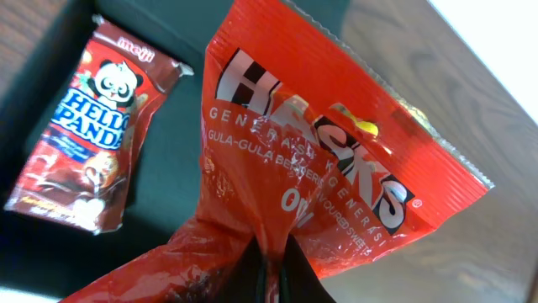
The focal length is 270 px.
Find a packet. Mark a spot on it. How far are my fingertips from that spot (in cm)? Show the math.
Where the fingertips would meet: at (268, 248), depth: about 9.5 cm
Packet: at (70, 192), depth: about 17.6 cm
Forward = object depth - fingertip depth = 17.6 - 9.5 = 8.1 cm
Right of the fingertips: about -13.0 cm
Down from the fingertips: about -0.7 cm
Distance = sqrt(forward^2 + right^2 + down^2) = sqrt(8.1^2 + (-13.0)^2 + (-0.7)^2) = 15.3 cm
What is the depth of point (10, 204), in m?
0.169
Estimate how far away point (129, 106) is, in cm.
19.3
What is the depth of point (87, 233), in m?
0.230
